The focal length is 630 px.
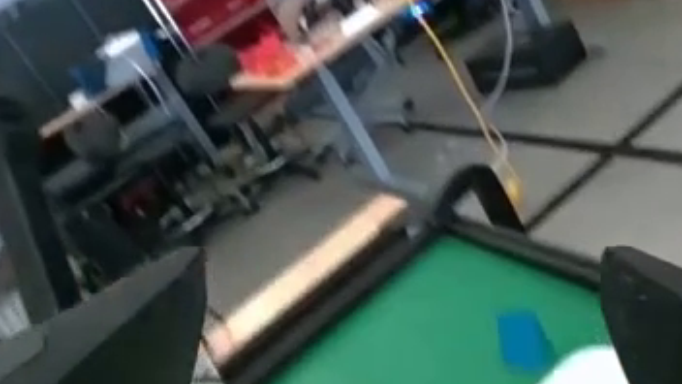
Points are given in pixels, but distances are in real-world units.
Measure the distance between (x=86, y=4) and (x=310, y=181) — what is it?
1.890m

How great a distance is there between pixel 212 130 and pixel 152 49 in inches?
23.83

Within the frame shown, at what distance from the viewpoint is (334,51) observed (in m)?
2.304

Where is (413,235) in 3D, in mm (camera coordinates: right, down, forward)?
(77, 46, 675)

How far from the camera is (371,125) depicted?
3557mm

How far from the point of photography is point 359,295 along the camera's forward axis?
64.5cm

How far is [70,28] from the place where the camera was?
3877 millimetres

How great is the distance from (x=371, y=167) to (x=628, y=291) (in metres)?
2.731

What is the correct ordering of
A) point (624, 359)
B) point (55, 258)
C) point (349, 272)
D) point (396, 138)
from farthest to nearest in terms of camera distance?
1. point (396, 138)
2. point (349, 272)
3. point (55, 258)
4. point (624, 359)

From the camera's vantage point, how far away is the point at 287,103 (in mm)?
3604

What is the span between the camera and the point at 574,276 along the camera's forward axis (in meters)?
0.510

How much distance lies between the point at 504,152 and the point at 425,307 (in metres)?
2.076

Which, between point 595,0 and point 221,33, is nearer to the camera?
point 595,0

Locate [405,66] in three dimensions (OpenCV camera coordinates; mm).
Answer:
(435, -842, 4192)

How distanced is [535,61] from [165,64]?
214.9 centimetres

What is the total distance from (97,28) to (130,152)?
2.974ft

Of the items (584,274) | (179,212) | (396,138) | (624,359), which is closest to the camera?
(624,359)

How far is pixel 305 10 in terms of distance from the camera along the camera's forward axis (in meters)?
2.446

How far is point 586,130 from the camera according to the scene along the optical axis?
2376mm

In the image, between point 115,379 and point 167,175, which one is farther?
point 167,175

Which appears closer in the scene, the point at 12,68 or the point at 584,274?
the point at 584,274

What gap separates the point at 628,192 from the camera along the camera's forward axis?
1952mm

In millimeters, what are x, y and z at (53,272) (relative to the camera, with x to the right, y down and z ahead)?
(-259, 72, 566)
